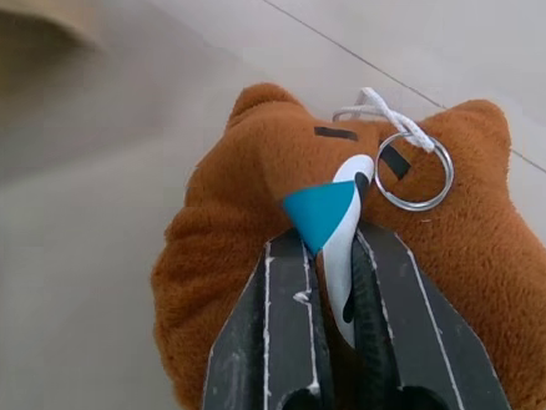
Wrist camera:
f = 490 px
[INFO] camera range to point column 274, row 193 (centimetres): 9.6
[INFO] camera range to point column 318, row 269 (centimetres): 8.2
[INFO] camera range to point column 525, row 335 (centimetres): 8.4
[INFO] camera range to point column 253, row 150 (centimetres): 10.1
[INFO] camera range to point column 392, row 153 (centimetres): 10.8
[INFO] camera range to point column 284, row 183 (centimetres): 9.5
